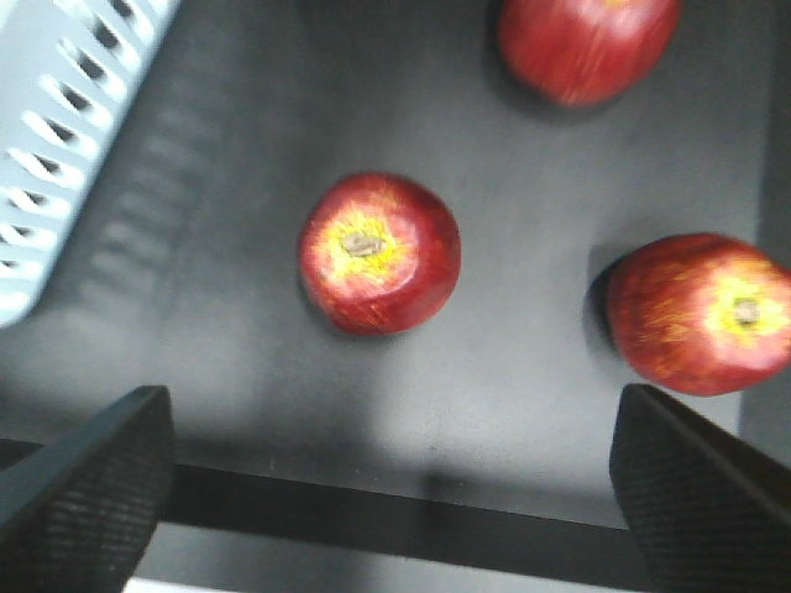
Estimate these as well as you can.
The red apple at (380,243) lies roughly 13.4 cm from the fingertips.
